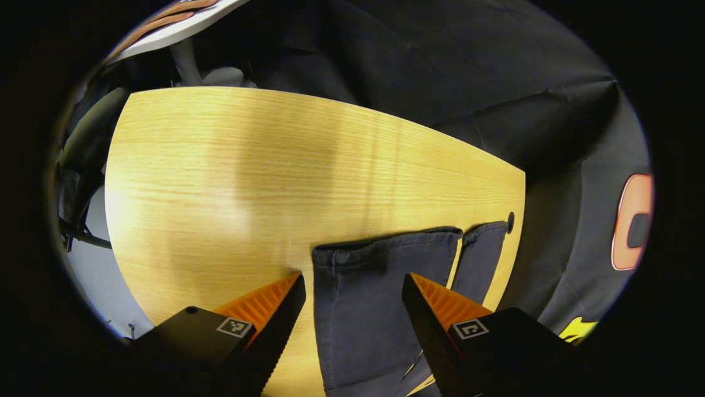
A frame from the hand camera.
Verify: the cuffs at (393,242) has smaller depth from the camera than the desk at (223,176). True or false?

False

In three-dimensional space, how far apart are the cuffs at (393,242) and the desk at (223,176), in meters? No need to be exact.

Just about 0.16 m.

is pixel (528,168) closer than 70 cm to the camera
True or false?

True

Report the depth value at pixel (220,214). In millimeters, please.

Somewhere near 117 mm.

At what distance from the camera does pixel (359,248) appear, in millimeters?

It's about 166 mm away.

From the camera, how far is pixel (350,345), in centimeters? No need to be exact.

Its depth is about 17 cm.

